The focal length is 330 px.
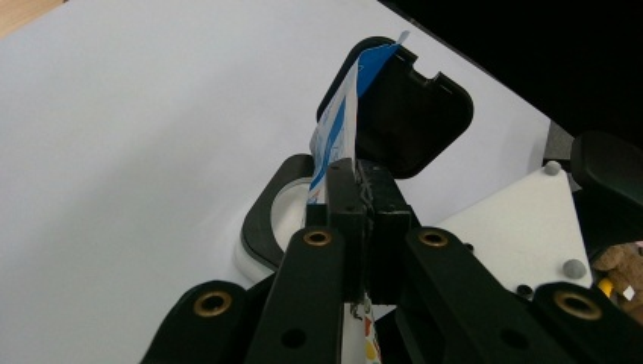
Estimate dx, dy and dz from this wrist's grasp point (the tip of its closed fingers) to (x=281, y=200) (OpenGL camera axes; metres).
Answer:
(-0.034, -0.009, -0.086)

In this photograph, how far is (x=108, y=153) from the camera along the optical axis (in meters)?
0.25

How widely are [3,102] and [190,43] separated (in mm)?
152

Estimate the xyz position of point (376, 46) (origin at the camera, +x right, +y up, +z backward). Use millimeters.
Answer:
(27, 68, -163)

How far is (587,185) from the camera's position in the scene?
354mm

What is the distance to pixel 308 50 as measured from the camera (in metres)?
0.36

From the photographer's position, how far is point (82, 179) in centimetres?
24.1

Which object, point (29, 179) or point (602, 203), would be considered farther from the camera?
point (602, 203)

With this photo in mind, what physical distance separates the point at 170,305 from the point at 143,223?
6.3cm

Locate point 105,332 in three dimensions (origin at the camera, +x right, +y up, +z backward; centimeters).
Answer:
(-13.8, -9.6, -20.9)

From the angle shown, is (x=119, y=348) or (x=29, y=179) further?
(x=29, y=179)

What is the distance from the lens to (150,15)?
12.47 inches

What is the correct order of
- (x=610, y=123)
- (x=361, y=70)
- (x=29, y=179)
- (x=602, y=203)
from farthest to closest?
1. (x=610, y=123)
2. (x=602, y=203)
3. (x=29, y=179)
4. (x=361, y=70)

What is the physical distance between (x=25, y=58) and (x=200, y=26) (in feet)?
0.48

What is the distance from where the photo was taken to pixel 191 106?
292mm

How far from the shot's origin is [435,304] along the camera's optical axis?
60 millimetres

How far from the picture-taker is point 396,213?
82mm

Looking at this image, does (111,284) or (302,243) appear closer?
(302,243)

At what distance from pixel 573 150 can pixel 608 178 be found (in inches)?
1.97

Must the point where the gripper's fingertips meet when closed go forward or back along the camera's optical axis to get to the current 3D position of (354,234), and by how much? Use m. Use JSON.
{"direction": "back", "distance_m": 0.028}

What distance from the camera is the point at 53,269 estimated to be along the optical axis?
0.701 feet

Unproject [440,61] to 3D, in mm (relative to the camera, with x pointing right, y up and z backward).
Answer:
(154, 157, -426)

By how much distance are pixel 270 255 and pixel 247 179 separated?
0.12m

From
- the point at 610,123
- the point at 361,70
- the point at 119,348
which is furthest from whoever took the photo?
the point at 610,123

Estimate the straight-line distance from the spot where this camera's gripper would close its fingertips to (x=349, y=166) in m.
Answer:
0.01

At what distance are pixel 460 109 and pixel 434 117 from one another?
0.01m

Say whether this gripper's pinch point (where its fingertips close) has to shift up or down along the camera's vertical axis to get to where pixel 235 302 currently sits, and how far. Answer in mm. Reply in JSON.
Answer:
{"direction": "down", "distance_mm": 20}
